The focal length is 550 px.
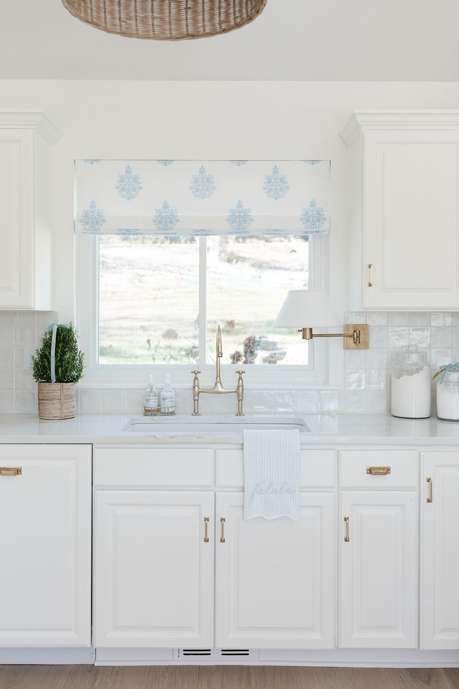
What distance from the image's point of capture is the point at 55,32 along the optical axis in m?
2.24

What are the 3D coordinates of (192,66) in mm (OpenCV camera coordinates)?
(-171, -1271, 2521)

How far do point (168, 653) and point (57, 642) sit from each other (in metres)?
0.43

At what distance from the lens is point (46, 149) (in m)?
2.56

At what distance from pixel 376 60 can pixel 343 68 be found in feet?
0.51

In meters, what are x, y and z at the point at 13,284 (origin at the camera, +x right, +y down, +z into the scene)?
(-0.94, -0.26, 2.40)

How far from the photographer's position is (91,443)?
6.93 feet

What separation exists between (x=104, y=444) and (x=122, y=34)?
1.39m

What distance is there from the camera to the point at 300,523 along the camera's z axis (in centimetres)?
209

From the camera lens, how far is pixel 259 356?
2826 mm

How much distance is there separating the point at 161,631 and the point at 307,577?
595mm

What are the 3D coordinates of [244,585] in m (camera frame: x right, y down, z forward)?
(0.06, 0.92, 2.10)

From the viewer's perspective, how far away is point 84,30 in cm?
222

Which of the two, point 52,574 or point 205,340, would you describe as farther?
point 205,340

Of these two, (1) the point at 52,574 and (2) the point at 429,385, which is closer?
(1) the point at 52,574

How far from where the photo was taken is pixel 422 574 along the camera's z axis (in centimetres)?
210

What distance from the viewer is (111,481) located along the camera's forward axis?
6.88ft

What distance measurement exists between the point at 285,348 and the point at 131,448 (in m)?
1.05

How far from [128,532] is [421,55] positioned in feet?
7.73

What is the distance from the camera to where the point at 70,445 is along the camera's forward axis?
2.11 m

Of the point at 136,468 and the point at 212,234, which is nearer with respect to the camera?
the point at 136,468
